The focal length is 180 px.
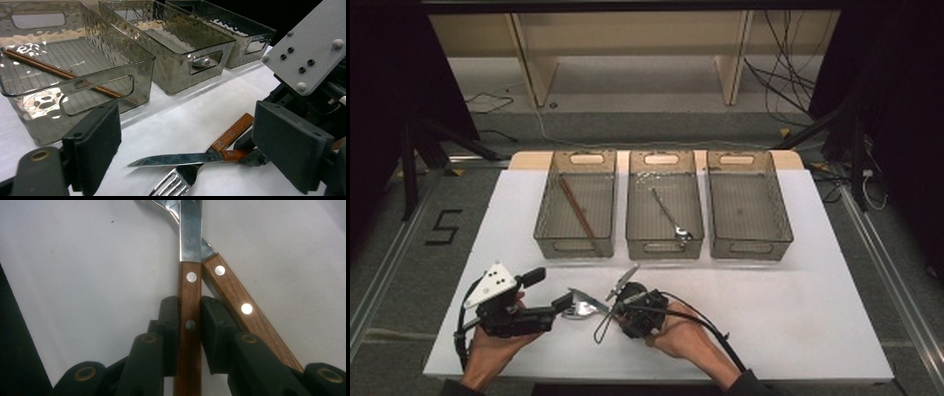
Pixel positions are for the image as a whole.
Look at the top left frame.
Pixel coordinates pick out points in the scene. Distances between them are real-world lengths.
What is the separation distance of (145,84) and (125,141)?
0.254 feet

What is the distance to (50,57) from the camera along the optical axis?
0.318m

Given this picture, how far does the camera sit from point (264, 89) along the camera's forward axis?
359 mm

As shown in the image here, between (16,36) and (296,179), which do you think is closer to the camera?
(296,179)

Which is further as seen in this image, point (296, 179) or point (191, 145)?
point (191, 145)

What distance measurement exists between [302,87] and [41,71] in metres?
0.347

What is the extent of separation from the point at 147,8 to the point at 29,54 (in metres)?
0.287

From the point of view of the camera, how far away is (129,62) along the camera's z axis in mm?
279

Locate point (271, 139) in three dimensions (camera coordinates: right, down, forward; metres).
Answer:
(0.048, 0.020, 0.085)

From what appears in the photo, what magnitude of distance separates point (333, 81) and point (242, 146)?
11.4 cm

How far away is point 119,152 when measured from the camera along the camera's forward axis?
20.2cm

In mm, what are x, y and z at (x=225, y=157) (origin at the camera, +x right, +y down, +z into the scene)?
(61, 69, 204)

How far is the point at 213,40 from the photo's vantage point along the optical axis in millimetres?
369

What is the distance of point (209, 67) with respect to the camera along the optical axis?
0.324m

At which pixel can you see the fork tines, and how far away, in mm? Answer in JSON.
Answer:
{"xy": [171, 185], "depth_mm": 170}

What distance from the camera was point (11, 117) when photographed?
213 mm

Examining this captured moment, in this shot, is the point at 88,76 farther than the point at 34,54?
No

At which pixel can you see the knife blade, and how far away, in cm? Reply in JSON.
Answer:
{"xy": [176, 159], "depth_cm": 19.5}

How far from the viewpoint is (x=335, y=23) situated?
0.412 feet
